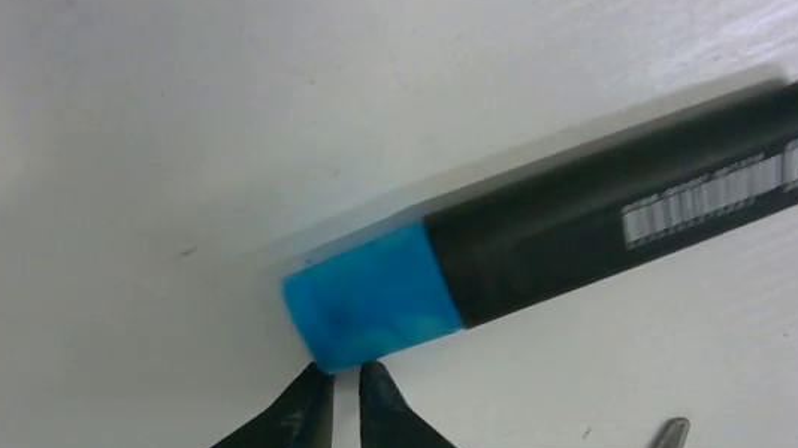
Operator: Suppose the robot picks up the blue-and-black marker at column 704, row 172, then the light-blue cap at column 372, row 300. Which way does its hand move between the picks, left or right?
Robot: Left
Operator: Is the right half of the image free of the blue-and-black marker at column 704, row 172?
Robot: No
Operator: In top-left-origin pixel coordinates, would checking whether the y of the blue-and-black marker at column 704, row 172 is below the y of the light-blue cap at column 372, row 300 numerically return true?
Robot: Yes
